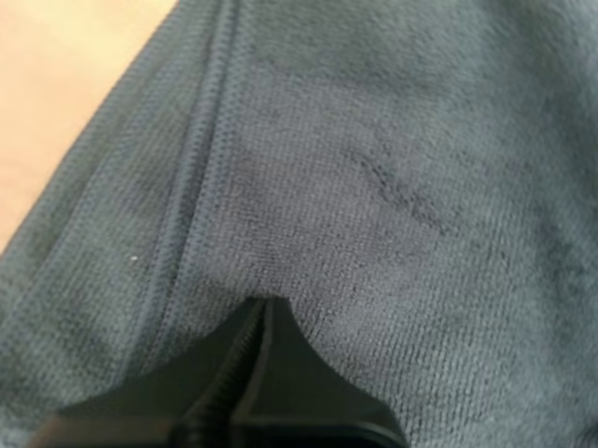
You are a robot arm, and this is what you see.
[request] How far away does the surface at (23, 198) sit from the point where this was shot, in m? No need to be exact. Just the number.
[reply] 0.11
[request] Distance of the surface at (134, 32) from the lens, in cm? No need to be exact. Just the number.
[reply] 11
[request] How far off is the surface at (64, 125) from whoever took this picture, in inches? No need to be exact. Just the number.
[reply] 4
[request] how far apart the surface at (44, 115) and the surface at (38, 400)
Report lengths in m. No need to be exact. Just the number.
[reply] 0.08
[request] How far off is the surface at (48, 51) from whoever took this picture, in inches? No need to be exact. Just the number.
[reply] 4
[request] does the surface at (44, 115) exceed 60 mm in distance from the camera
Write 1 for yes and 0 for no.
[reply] 1
